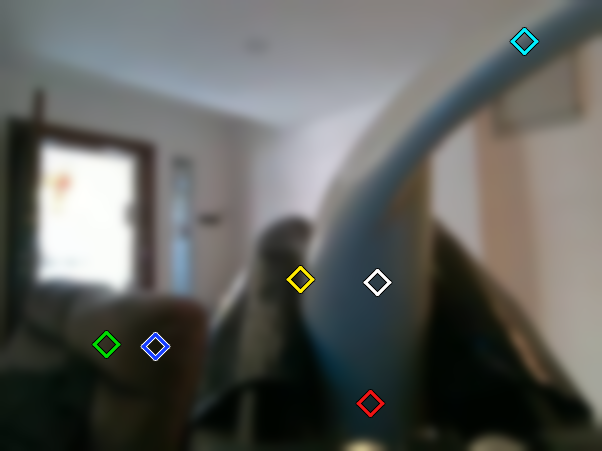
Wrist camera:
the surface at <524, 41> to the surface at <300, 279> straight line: 5.5 centimetres
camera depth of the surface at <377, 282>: 5.7 centimetres
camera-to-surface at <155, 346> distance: 85.6 centimetres
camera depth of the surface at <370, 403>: 5.8 centimetres
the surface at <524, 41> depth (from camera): 6.3 centimetres
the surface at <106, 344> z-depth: 94.1 centimetres
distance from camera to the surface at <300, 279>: 6.5 centimetres
